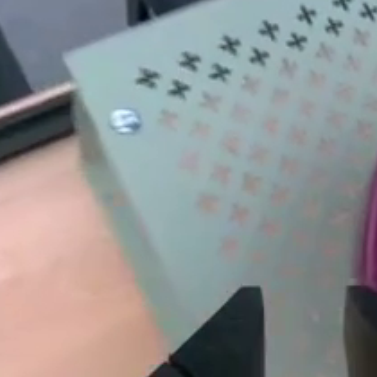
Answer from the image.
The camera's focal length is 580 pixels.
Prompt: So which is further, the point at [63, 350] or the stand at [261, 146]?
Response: The point at [63, 350].

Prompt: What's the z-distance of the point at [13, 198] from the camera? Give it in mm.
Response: ~337 millimeters.

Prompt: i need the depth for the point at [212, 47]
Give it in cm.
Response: ~20 centimeters.

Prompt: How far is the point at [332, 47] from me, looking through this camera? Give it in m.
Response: ~0.21 meters.

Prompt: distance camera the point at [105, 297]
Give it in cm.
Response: ~33 centimeters.

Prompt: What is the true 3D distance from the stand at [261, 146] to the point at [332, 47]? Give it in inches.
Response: ~2 inches.

